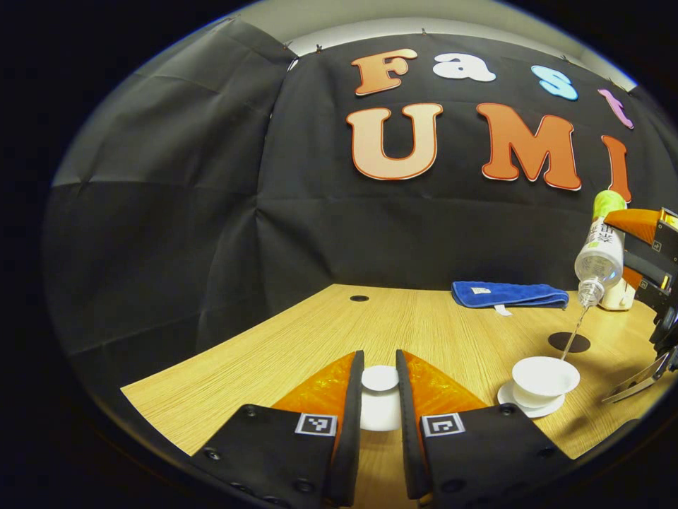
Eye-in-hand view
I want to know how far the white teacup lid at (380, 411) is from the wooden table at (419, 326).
41.0 centimetres
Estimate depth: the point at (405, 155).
65.6 centimetres
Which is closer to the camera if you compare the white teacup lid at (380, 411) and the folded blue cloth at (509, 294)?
The white teacup lid
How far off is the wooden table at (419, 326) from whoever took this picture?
44.8 centimetres
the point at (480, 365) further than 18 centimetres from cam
Yes
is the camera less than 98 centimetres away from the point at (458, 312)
Yes
